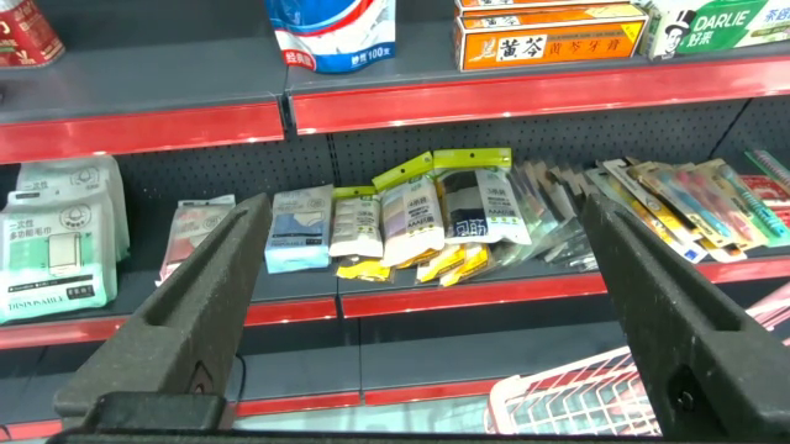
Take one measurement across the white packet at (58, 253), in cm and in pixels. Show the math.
True size: about 22.9 cm
Edge pixels: (58, 190), (58, 312)
Size in pixels = 312 - 190 = 122 px
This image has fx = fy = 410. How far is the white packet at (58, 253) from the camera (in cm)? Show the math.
Distance from the camera = focal length * true size / size in pixels = 410 * 22.9 / 122 = 77.0 cm
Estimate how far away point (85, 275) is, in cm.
72.2
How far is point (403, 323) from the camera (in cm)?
109.6
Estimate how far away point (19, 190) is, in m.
0.767
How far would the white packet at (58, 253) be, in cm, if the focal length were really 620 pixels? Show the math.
Distance from the camera = focal length * true size / size in pixels = 620 * 22.9 / 122 = 116.4 cm
